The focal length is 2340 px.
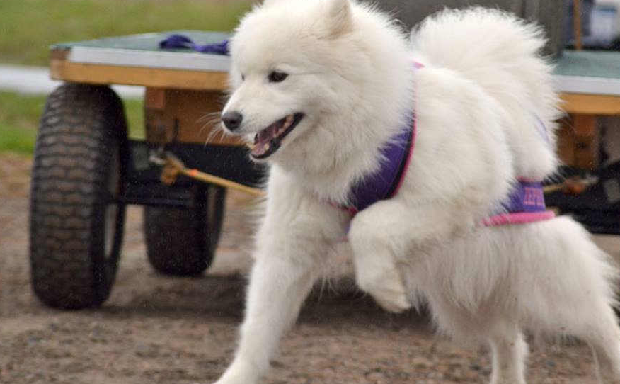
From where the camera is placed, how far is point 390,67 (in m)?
7.02

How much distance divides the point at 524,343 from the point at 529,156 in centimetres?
130

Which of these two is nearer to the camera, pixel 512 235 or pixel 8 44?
pixel 512 235

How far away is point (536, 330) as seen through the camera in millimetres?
8078

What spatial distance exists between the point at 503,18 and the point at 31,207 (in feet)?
9.17

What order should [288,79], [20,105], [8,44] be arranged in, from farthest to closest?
[8,44]
[20,105]
[288,79]

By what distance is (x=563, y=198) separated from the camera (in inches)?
401

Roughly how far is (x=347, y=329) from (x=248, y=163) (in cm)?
89

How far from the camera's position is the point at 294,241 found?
7430 mm

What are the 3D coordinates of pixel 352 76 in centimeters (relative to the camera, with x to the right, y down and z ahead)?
(12, -34, 689)

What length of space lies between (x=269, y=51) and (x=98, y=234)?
3.57 metres

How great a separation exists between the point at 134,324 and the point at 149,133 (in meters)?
0.85

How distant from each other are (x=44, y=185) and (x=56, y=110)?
0.43 meters

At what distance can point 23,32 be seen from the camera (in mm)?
33748

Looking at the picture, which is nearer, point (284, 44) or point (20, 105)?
point (284, 44)

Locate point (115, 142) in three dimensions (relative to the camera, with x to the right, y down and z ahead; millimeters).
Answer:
(-887, -225, 10679)

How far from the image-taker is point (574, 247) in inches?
310

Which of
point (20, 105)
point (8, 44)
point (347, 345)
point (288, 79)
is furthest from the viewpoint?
point (8, 44)

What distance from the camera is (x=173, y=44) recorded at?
1062 cm

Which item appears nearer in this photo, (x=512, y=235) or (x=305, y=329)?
(x=512, y=235)

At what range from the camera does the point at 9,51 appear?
32279 mm

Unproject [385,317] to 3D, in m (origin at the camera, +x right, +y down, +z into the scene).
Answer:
(0.36, 0.60, 11.16)

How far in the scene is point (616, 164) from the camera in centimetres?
1028
